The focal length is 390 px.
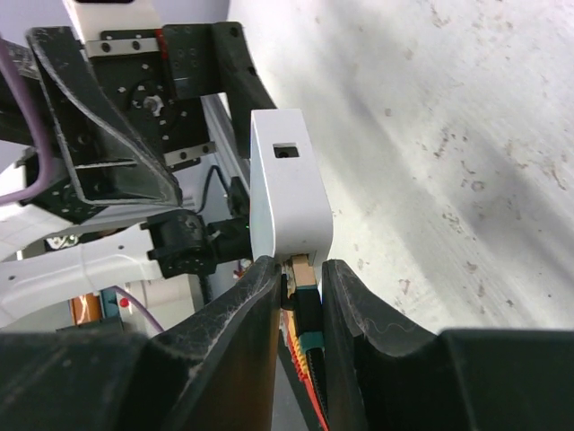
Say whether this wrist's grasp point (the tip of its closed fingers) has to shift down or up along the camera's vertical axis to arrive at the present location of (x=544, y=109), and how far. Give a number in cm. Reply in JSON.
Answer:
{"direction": "up", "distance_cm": 7.6}

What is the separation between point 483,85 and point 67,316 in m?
2.895

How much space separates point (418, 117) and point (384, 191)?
0.232 ft

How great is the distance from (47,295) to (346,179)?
15.18 inches

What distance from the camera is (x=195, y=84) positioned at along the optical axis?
29.0 centimetres

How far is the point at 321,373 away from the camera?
0.117 meters

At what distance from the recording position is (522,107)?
8.32 inches

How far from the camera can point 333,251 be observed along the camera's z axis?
0.414 metres

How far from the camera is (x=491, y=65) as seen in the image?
0.737 feet

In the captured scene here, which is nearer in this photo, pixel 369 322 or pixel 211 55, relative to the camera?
pixel 369 322

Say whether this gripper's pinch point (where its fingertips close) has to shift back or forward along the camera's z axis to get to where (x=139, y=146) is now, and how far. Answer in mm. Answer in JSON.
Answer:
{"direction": "forward", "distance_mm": 63}

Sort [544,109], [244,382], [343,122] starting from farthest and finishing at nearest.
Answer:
[343,122] → [544,109] → [244,382]

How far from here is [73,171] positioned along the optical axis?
9.45 inches

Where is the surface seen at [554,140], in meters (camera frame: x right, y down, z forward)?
(0.144, -0.040, 0.199)

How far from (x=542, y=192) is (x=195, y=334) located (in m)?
0.212

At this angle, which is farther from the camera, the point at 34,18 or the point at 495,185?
the point at 34,18

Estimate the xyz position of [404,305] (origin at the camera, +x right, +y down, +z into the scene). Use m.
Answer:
(0.100, 0.076, 0.325)

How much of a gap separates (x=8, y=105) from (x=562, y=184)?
359 millimetres

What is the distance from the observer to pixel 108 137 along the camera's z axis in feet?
0.758

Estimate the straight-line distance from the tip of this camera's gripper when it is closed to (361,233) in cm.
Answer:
22.6

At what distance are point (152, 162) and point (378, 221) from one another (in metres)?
0.203

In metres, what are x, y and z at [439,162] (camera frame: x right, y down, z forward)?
(0.109, -0.038, 0.270)

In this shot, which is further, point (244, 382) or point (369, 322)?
point (369, 322)

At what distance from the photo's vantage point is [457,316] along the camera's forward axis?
0.276 metres

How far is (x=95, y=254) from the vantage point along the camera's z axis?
0.496 meters

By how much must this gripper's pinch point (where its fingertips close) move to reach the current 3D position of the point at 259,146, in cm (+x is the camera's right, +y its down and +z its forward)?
(-1.7, -4.6, 0.9)

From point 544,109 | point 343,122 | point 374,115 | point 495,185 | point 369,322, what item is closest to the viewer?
point 369,322
